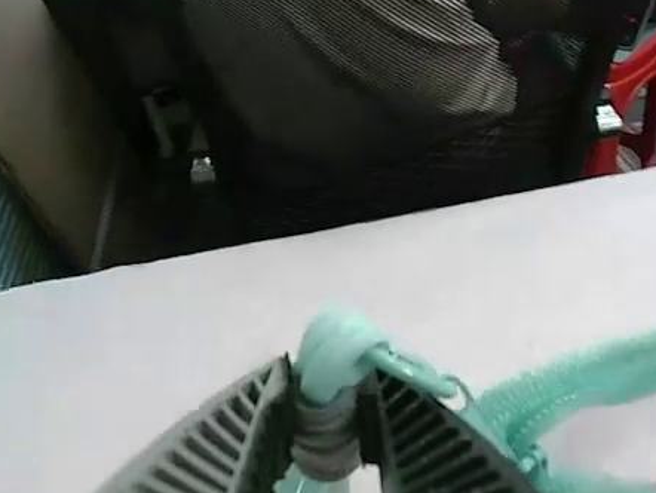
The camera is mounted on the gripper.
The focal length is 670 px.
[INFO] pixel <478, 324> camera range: 43.0 centimetres.
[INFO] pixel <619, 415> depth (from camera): 36.8 centimetres.
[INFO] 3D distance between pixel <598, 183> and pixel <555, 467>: 25.3 centimetres.
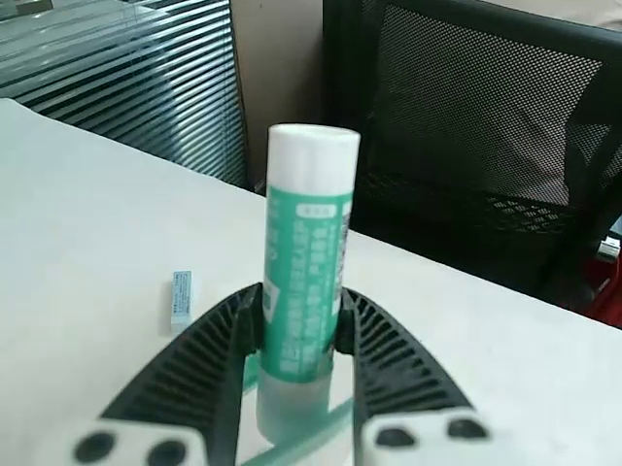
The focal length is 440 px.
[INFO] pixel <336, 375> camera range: 35.6 centimetres.
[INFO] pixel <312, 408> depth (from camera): 14.0 centimetres.
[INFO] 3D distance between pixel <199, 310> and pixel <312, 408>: 27.3 centimetres.
